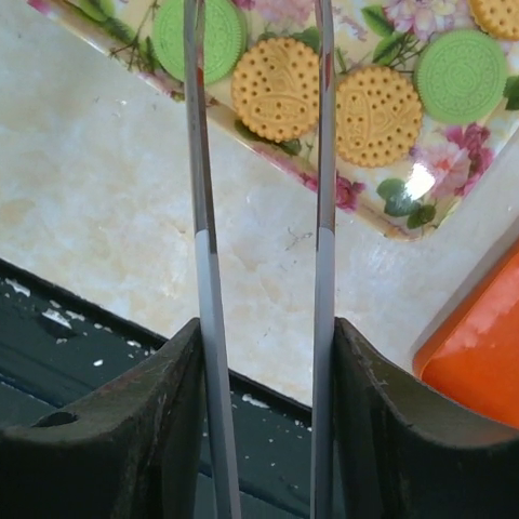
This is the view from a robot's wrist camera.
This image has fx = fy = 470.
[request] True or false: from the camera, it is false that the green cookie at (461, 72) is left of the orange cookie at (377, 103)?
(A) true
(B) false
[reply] (A) true
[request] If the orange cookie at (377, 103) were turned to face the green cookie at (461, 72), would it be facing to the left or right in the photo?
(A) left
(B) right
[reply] (B) right
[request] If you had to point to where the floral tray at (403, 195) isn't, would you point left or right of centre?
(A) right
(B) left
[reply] (B) left
